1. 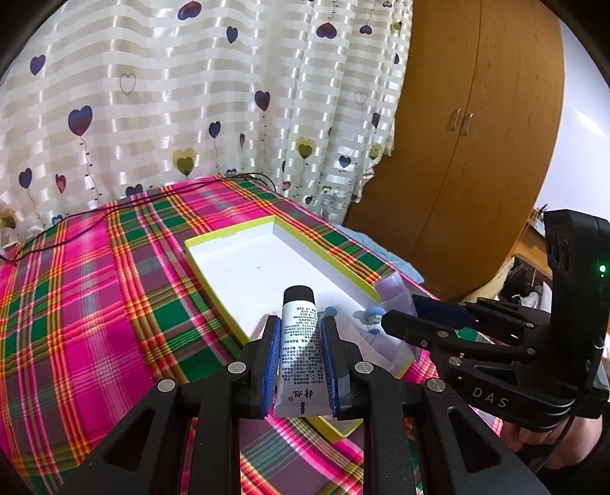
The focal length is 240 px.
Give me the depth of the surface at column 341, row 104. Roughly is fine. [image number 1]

69 cm

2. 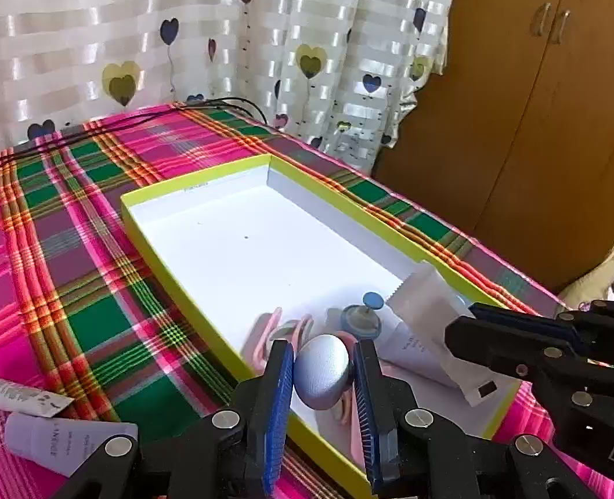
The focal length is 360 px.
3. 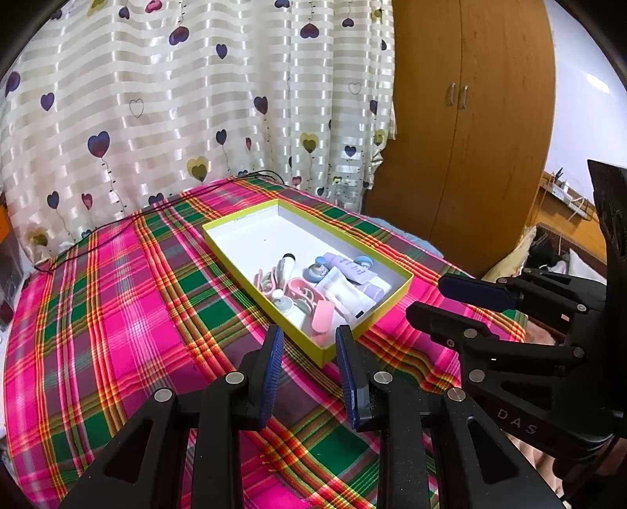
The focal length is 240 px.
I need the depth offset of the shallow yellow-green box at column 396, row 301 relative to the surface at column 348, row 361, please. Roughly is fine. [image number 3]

18 cm

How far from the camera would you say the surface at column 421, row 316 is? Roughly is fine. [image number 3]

13 cm

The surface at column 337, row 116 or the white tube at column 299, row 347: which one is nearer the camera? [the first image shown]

The white tube at column 299, row 347

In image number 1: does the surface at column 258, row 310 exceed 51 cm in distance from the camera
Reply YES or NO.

NO

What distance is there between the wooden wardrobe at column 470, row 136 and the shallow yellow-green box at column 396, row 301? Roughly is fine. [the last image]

88 cm

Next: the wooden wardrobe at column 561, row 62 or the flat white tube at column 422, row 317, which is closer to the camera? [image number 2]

The flat white tube

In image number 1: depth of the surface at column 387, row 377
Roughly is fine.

7 cm

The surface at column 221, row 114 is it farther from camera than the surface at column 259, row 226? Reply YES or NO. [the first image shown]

YES

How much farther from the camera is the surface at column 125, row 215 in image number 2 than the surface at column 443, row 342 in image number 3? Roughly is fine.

13 cm

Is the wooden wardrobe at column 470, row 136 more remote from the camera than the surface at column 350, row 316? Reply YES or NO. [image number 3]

YES

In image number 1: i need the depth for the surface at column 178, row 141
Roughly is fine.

45 cm

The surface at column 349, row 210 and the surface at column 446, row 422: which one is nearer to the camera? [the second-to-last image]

The surface at column 446, row 422

